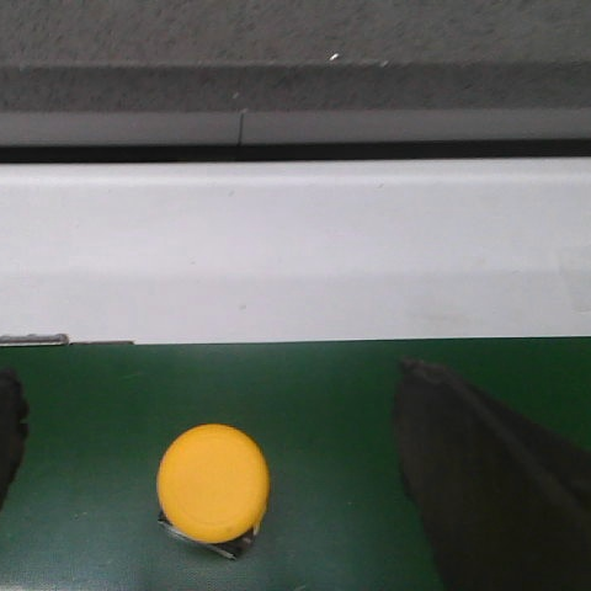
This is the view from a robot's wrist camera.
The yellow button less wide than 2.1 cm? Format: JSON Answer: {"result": false}
